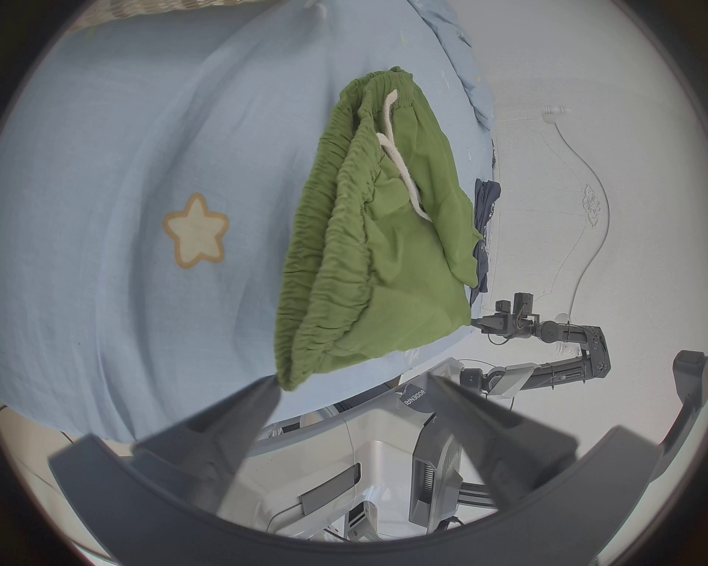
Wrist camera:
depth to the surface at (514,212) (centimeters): 77.2
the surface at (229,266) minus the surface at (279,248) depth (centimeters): -2.1
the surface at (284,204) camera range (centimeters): 11.4
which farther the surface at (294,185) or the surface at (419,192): surface at (419,192)
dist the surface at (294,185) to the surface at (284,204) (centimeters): 1.6
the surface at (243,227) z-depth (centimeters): 9.8
